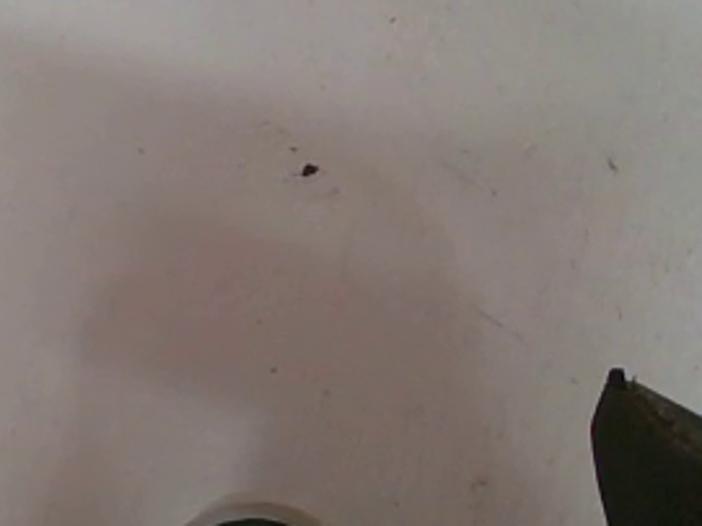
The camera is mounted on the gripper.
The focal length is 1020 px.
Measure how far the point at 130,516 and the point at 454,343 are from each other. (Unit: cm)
6.9

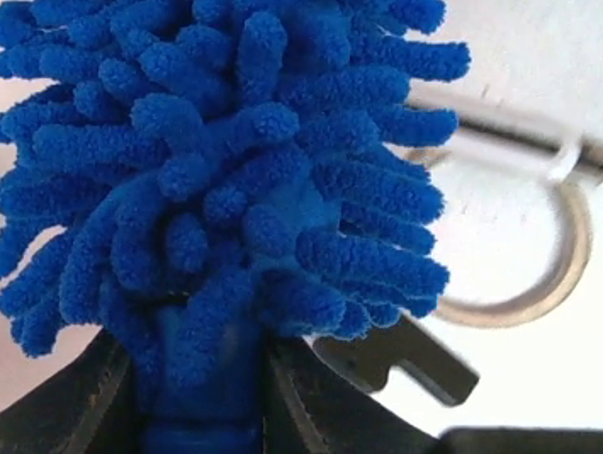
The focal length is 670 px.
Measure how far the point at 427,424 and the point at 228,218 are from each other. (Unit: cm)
23.9

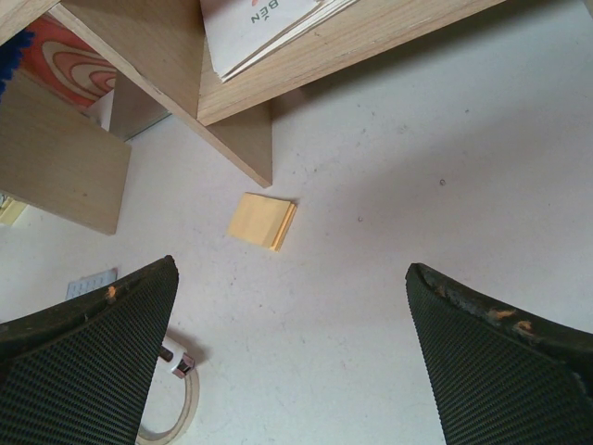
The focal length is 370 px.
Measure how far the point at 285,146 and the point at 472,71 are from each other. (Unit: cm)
19.8

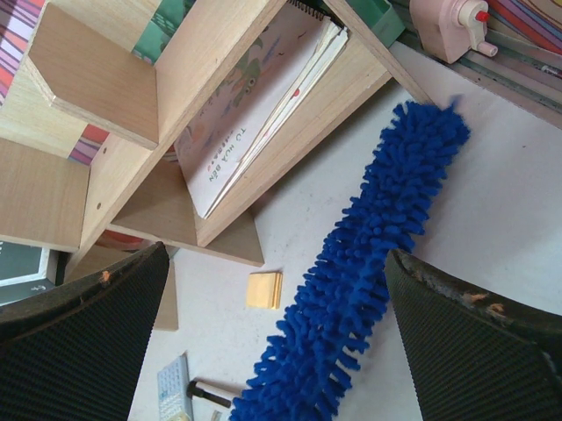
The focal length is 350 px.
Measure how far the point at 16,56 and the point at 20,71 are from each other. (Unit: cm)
34.3

